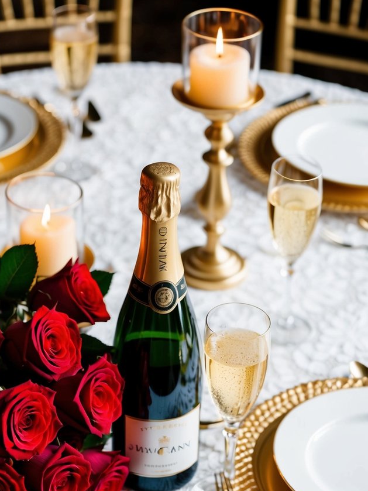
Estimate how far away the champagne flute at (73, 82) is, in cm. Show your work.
Endpoints: (74, 4), (73, 179)
Actual size ≈ 32.9 cm
Apparent size = √((74 − 73)² + (179 − 4)²) = 175 px
Focal length ≈ 770 px
Depth = focal length × actual size / apparent size = 770 × 32.9 / 175 = 144.8 cm
